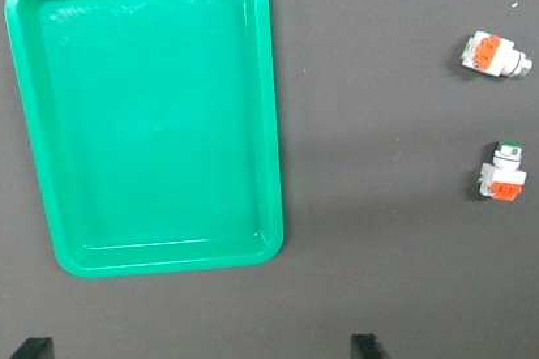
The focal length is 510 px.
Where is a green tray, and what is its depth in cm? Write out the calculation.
Location: (144, 62)
Opposite edges: (29, 130), (274, 108)
Size in pixels = √((274 − 29)² + (130 − 108)²) = 246 px
Real size ≈ 26.1 cm
Distance = focal length × real size ÷ size in pixels = 510 × 26.1 ÷ 246 = 54.1 cm
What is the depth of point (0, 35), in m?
0.535
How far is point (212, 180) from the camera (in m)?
0.584
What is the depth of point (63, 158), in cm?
56.7
